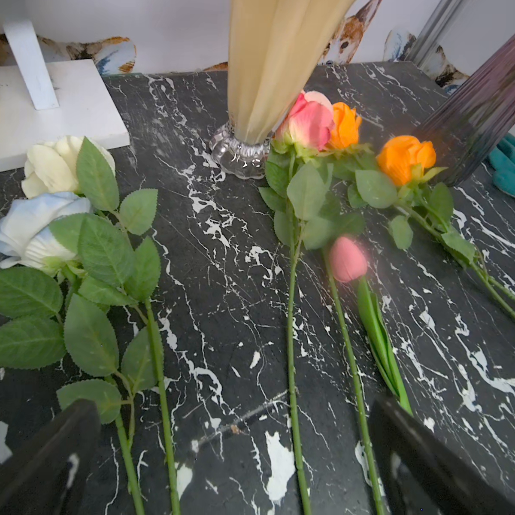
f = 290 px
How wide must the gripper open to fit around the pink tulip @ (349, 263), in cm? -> 3.2 cm.
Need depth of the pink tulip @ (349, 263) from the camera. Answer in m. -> 0.292 m.
